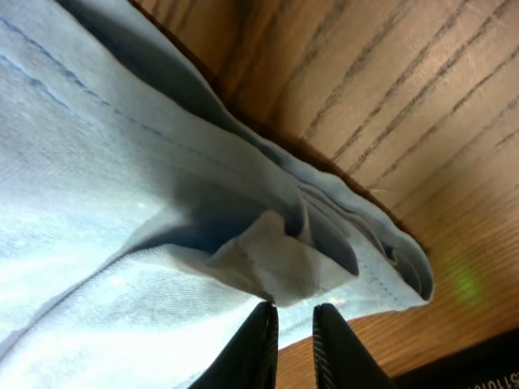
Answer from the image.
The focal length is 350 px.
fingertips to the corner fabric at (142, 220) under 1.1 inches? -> No
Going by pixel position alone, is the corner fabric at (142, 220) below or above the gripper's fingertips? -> Above
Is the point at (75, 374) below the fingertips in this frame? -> Yes
